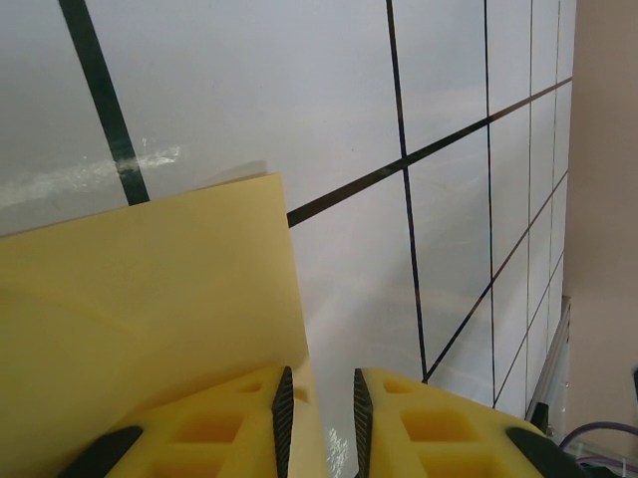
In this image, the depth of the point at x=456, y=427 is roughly 69 mm.
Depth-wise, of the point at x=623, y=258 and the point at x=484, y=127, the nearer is the point at x=484, y=127.
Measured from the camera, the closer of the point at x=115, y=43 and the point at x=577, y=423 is the point at x=115, y=43.
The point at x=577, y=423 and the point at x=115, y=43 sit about 825 mm from each other.
